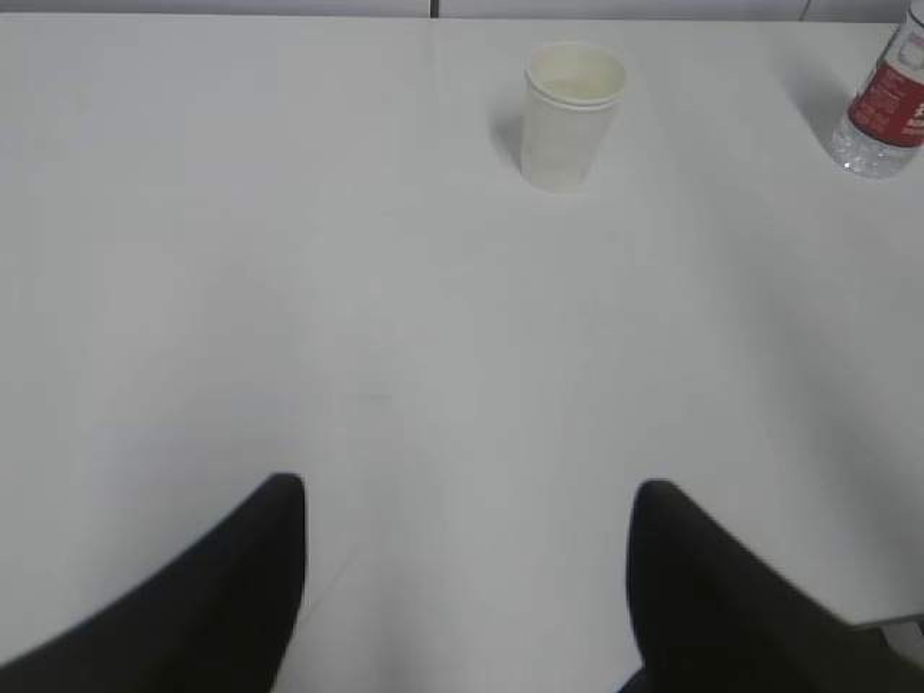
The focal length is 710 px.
Question for the scene: gripper goes 0.6 meters ahead in its facing direction — is the cup at pixel column 572, row 116 still beyond it?
A. No
B. Yes
-> A.
I need to point straight at the cup at pixel column 572, row 116. How much left/right, how much up/down?
A. left by 0.069 meters and down by 0.031 meters
B. right by 0.069 meters and up by 0.031 meters
C. right by 0.069 meters and down by 0.031 meters
D. left by 0.069 meters and up by 0.031 meters
-> B.
